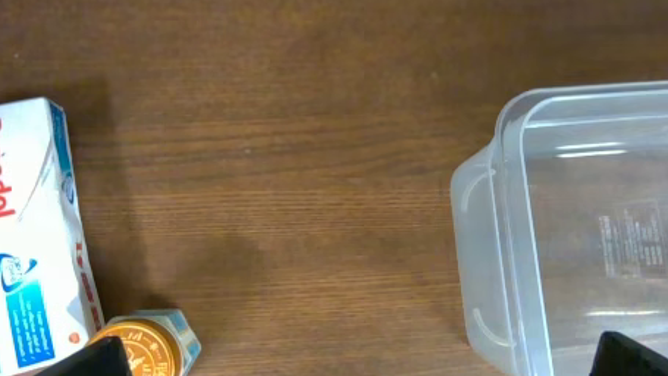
**The container at pixel <153, 331>, left or right of the fingertips, and how much (inches)?**
Left: 3.3 inches

**If we only count the gripper's forward direction, how far is the container at pixel <153, 331> from the fingertips (inches)?**
2.9 inches

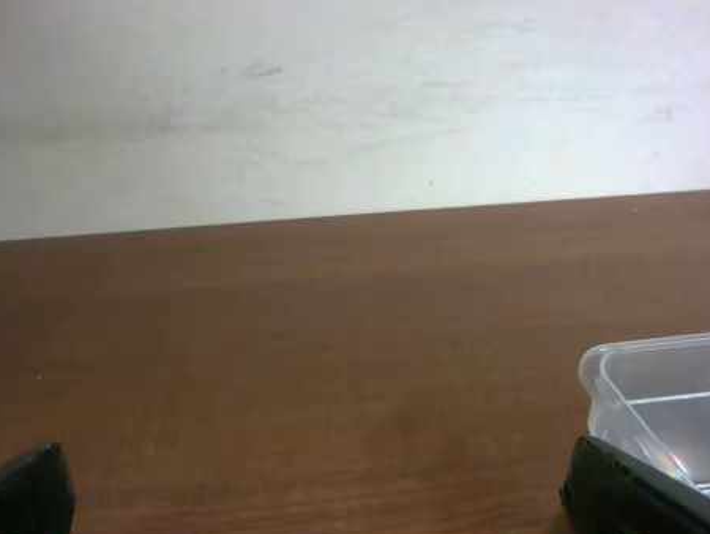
**The container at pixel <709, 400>, left or right of the fingertips, and how much (inches)?**
Right: 7.3 inches

**If we only count the gripper's forward direction, how far is the container from the fingertips (inches)?**
4.9 inches

